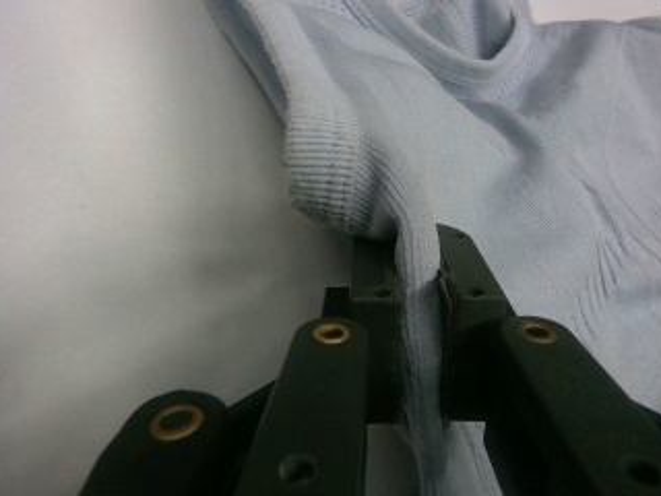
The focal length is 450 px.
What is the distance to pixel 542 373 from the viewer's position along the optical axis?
61 millimetres

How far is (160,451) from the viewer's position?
2.18 inches

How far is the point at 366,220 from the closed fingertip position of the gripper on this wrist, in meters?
0.020

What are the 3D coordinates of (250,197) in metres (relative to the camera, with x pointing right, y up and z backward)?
(-0.029, 0.019, -0.171)

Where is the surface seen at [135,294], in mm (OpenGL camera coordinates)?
(-60, -14, -143)

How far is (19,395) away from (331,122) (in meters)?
0.108

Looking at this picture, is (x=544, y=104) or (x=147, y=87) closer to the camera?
(x=147, y=87)

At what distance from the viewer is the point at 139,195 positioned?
0.160 m

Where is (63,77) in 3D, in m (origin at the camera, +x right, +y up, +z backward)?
(-0.099, 0.064, -0.175)

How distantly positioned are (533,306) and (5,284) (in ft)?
0.563

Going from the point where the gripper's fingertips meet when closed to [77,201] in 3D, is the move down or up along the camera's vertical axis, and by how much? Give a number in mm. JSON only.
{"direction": "up", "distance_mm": 23}

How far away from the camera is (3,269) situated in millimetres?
137

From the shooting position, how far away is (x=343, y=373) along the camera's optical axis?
0.064 m

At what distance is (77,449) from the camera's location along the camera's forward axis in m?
0.120

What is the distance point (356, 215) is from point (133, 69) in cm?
13.6

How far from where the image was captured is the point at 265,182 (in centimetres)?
17.5

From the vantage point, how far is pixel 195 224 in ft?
0.524

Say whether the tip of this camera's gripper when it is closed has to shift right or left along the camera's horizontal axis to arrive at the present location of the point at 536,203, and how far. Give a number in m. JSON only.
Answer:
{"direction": "right", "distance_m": 0.065}

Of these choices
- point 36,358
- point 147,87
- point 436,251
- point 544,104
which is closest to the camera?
point 436,251

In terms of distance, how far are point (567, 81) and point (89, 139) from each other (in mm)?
209

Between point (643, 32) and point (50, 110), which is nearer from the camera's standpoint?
point (50, 110)

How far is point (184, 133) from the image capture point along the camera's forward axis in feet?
0.581

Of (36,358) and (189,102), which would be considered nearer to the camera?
(36,358)

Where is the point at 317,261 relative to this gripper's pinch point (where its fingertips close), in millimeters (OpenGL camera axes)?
(-23, 3, -53)

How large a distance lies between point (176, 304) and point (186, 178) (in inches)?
1.92

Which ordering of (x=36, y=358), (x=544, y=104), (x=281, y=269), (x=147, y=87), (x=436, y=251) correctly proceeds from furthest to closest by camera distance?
(x=544, y=104), (x=147, y=87), (x=281, y=269), (x=36, y=358), (x=436, y=251)
